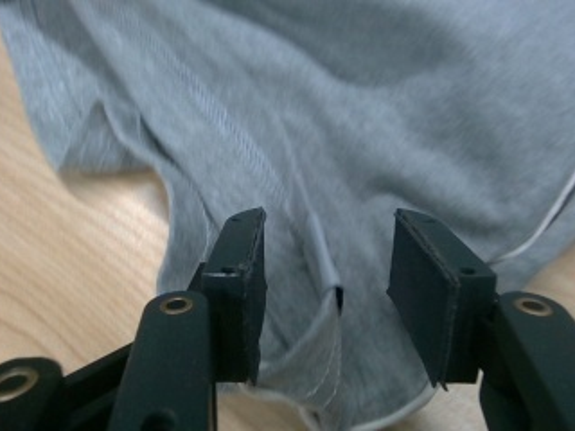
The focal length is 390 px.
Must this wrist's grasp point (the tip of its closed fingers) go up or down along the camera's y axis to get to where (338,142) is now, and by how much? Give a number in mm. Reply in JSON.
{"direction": "up", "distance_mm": 32}

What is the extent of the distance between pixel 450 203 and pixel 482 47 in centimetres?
7.3

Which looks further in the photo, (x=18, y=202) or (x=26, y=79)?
(x=26, y=79)

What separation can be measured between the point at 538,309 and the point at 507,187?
2.47 inches

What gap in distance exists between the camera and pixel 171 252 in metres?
0.121

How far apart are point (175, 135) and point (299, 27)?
6.9 cm

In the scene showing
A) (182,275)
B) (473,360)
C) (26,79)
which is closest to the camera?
(473,360)

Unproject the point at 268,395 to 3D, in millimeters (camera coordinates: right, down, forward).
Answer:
(-5, 44, 95)

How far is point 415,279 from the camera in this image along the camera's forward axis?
0.085m

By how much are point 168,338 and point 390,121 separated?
4.39 inches

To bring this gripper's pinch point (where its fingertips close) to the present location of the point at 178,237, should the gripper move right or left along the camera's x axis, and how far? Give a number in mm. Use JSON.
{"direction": "left", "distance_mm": 45}

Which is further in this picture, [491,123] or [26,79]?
[26,79]

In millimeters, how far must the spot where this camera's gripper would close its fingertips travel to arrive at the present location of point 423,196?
35

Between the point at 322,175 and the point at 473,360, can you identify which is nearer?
the point at 473,360

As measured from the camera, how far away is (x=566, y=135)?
134 millimetres

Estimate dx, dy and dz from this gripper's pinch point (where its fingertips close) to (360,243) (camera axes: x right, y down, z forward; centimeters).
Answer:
(1.0, 0.2, 0.3)

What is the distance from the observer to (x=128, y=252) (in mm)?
137

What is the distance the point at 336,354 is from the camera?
95 mm

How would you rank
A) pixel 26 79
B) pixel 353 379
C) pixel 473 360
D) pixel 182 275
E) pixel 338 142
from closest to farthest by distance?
pixel 473 360 < pixel 353 379 < pixel 182 275 < pixel 338 142 < pixel 26 79

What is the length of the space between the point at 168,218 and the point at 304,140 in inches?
2.18

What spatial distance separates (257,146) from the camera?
0.469ft

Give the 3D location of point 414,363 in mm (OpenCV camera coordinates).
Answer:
(31, 36, 94)

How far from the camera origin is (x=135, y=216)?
144 millimetres

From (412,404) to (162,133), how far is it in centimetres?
12.3

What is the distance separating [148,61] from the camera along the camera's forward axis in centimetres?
16.6

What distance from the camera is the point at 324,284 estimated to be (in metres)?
0.104

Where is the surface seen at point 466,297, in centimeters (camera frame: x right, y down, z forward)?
(3.2, 1.5, 6.9)
